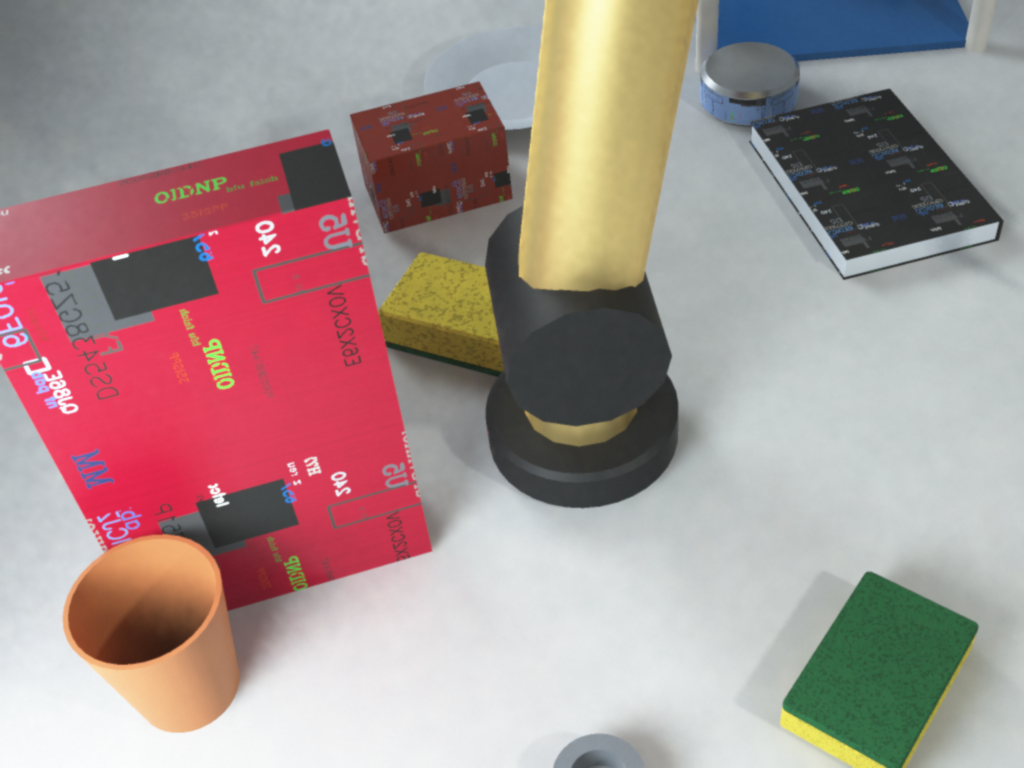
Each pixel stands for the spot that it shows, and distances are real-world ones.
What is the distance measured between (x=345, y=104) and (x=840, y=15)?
47.1 centimetres

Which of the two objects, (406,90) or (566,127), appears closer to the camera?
(566,127)

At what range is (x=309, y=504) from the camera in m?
0.76

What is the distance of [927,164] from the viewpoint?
1.01m

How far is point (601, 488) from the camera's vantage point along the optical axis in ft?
2.68

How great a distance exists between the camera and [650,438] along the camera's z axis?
826 millimetres

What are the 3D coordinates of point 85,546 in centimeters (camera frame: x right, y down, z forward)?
(-28.5, 10.9, 85.1)

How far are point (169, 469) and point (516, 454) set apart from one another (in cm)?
22.9

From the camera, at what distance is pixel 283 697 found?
75.9 cm

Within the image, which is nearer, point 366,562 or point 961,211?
point 366,562

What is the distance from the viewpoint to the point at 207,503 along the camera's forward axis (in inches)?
28.74

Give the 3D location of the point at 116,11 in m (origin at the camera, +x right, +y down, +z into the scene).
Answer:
(-0.414, -0.390, 1.332)

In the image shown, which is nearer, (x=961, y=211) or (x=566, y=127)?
(x=566, y=127)

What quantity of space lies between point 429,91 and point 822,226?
38.4 centimetres

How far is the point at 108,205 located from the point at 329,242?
0.357ft

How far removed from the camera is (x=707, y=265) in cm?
98.6

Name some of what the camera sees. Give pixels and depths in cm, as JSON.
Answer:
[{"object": "sponge", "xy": [878, 675], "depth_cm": 70.7}, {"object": "box", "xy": [433, 156], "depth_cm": 100.7}]

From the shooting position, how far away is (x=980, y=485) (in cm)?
82.1
